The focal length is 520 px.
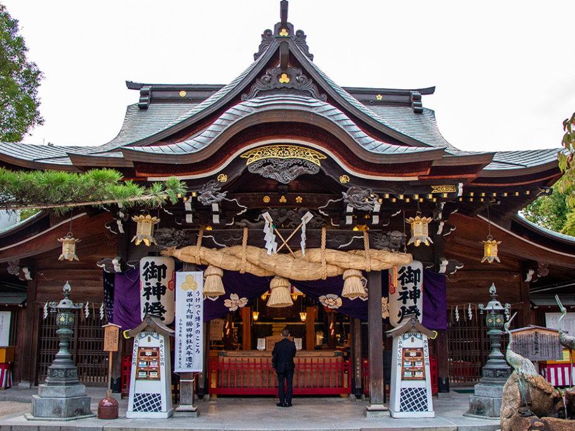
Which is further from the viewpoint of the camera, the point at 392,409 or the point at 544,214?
the point at 544,214

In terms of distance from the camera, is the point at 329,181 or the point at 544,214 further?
the point at 544,214

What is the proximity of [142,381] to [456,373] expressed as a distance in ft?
23.5

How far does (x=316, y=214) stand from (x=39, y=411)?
5792 millimetres

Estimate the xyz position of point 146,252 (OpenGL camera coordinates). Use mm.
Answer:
(-2769, -721, -10137)

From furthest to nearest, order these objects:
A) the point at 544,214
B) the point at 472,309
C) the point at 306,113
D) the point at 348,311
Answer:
the point at 544,214 > the point at 472,309 > the point at 348,311 > the point at 306,113

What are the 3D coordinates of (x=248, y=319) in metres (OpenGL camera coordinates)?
(-1.08, -2.90, -14.35)

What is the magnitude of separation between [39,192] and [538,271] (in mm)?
10694

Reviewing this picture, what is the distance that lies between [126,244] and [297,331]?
22.5 feet

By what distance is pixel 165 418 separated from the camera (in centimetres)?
855

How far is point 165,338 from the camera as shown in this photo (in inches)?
349

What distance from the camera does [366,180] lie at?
8983mm

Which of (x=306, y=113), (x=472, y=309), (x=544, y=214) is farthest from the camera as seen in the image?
(x=544, y=214)

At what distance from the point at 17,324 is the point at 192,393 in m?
6.23

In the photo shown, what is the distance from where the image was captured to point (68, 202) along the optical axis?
6.78 meters

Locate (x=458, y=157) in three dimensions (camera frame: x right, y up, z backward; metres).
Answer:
(2.88, 0.97, -8.73)

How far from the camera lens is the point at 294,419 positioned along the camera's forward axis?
8.69 metres

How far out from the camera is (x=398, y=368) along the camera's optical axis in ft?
28.9

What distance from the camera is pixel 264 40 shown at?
1197 cm

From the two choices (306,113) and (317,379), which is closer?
(306,113)

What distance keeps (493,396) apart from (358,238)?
137 inches

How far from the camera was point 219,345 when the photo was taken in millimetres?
13226

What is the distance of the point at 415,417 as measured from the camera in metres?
8.58
